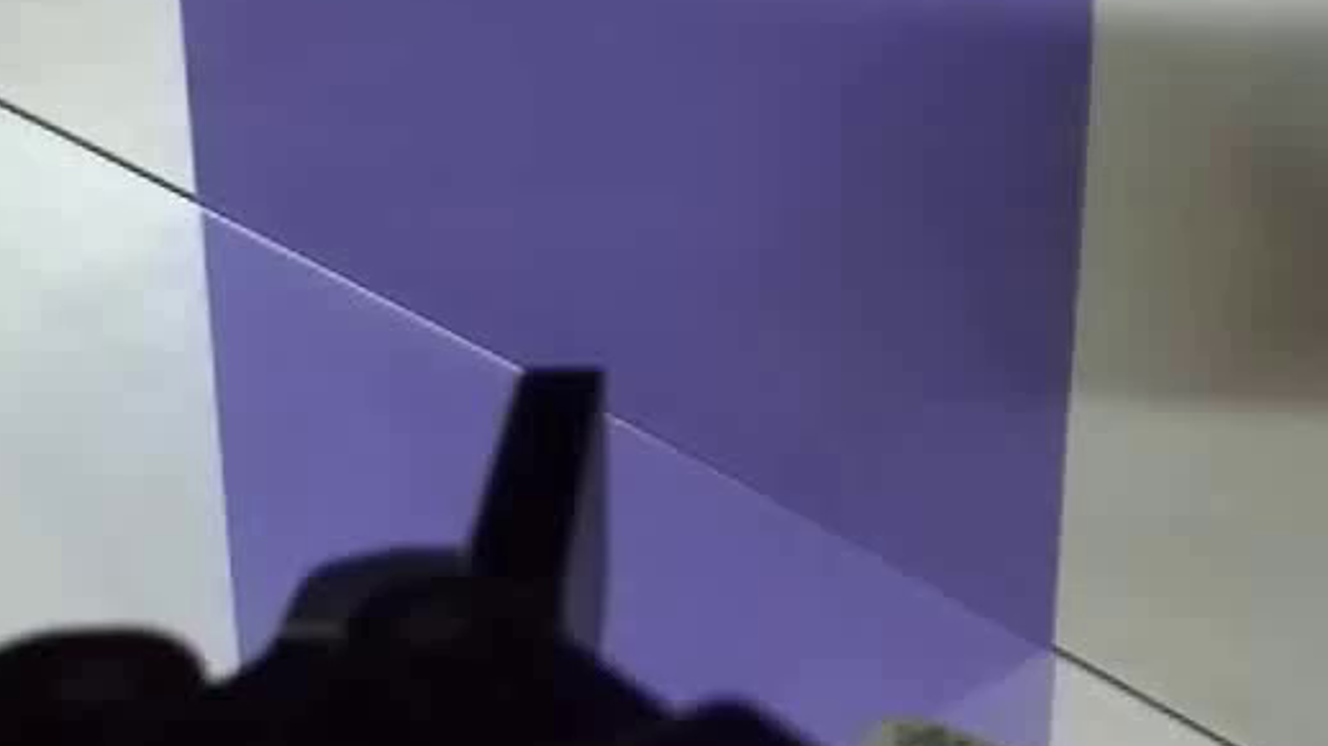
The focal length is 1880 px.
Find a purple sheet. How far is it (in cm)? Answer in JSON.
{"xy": [649, 108], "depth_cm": 55.6}
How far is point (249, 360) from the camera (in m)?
0.58
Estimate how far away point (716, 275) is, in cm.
57.1
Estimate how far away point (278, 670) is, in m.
0.12
